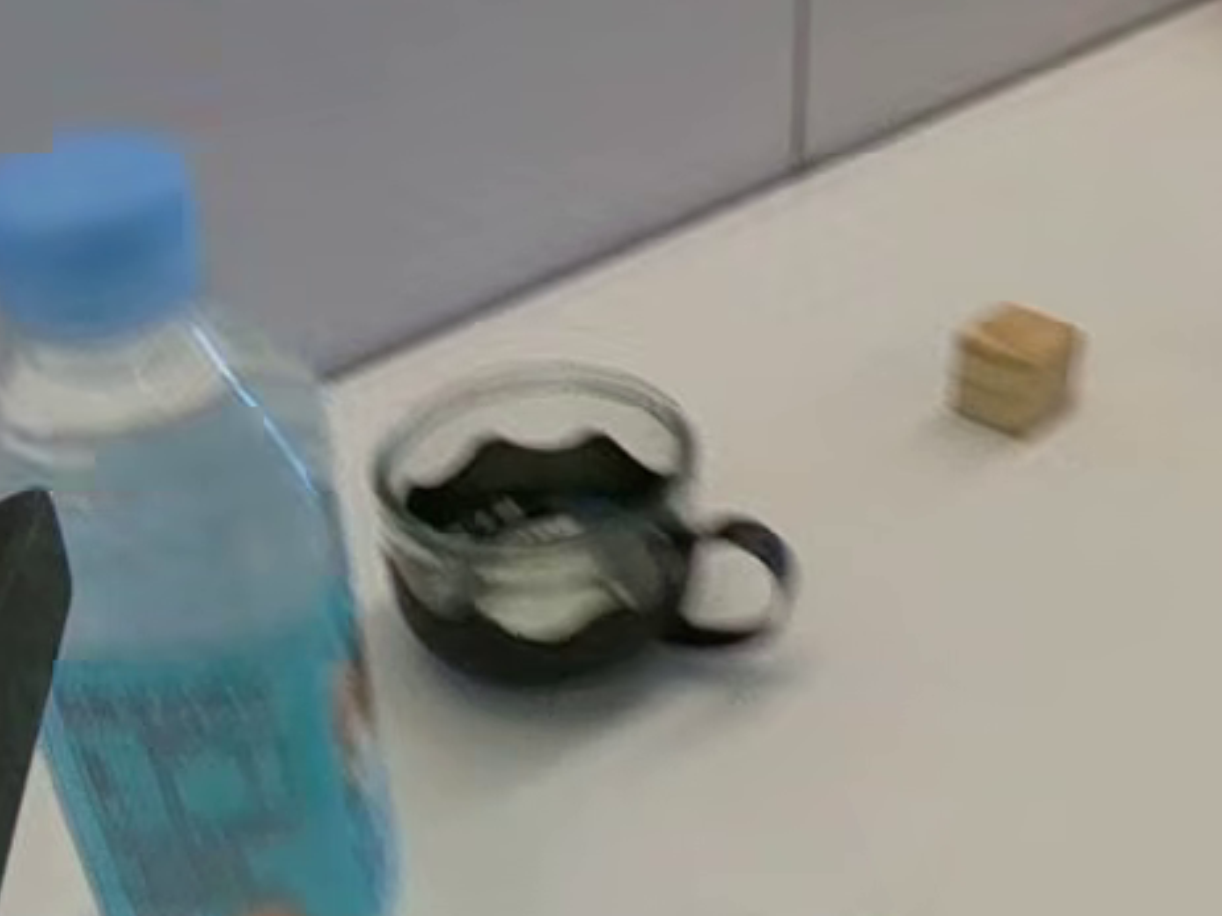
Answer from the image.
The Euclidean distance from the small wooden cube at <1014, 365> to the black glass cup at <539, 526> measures 6 in.
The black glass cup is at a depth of 16 in.
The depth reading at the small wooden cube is 19 in.
